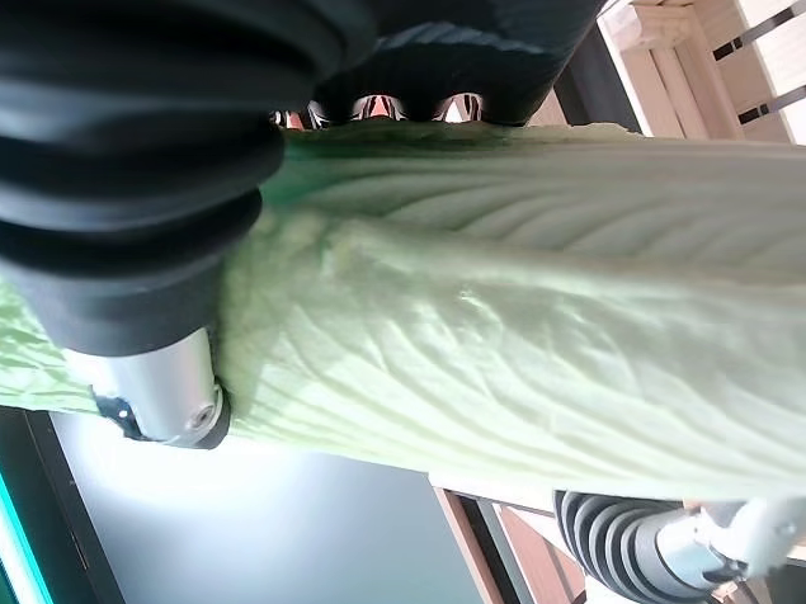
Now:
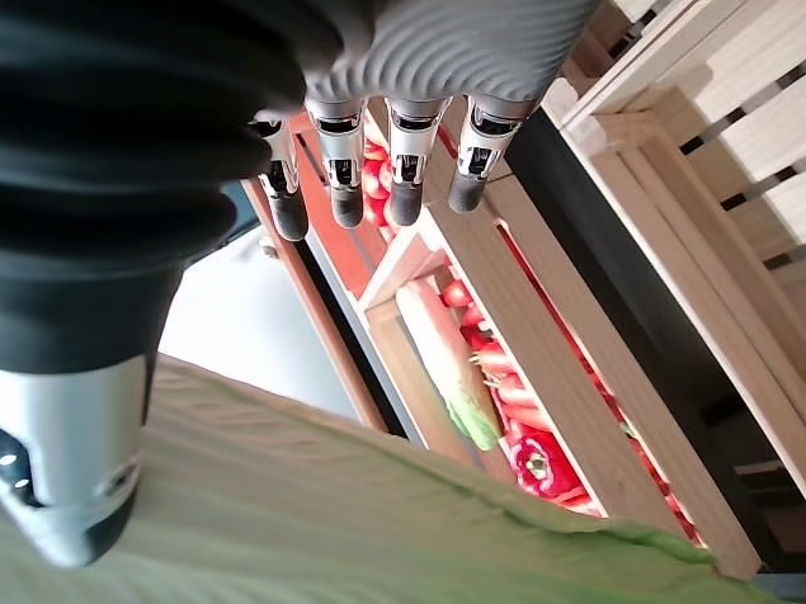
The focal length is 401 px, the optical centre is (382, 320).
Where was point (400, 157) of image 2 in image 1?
hidden
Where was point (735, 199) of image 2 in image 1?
[752, 113]
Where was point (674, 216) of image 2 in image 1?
[691, 125]
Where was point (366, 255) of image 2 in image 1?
hidden
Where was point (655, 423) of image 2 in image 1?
hidden
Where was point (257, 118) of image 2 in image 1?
on the gripper
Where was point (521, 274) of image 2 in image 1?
hidden
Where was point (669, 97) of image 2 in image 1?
out of view
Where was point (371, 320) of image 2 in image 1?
hidden
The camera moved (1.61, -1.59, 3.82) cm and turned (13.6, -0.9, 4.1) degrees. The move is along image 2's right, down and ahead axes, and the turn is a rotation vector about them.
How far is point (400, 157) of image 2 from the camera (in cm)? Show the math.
Match in image 1: hidden, so can't triangulate
Depth ~ 16.6 cm
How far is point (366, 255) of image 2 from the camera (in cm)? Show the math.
Match in image 1: hidden, so can't triangulate
Depth ~ 82.3 cm
